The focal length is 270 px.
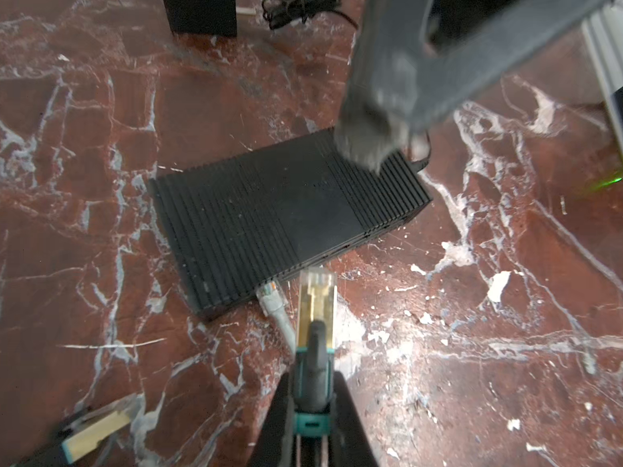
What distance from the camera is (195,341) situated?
13.2cm

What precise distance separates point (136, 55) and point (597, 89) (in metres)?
0.457

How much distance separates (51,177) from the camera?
0.482 feet

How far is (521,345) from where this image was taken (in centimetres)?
16.5

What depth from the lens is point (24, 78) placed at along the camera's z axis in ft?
0.542

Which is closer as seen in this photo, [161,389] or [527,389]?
[161,389]

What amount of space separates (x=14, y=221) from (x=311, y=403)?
0.168 metres

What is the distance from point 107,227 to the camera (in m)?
0.143

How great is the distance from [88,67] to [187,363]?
0.188 metres

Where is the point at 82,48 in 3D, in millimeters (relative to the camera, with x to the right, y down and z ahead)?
(-154, -116, 182)

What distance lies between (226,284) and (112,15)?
21.6 centimetres

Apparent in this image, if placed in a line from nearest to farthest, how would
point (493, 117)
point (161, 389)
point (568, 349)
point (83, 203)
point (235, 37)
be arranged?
point (161, 389) → point (83, 203) → point (568, 349) → point (235, 37) → point (493, 117)

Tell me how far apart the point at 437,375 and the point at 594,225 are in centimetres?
19.1

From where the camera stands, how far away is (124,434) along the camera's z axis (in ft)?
0.374

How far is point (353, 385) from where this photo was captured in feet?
0.453

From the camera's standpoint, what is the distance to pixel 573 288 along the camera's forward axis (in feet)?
0.621

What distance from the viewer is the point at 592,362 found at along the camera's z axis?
17.0 centimetres

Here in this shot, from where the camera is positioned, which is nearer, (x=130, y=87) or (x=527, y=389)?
(x=527, y=389)

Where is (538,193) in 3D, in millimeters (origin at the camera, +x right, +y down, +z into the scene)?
(185, -30, 218)

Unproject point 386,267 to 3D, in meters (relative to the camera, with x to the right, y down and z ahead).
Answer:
(0.047, 0.020, 0.167)

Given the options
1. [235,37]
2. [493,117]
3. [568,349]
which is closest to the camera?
[568,349]

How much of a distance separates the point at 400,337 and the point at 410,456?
5.2cm
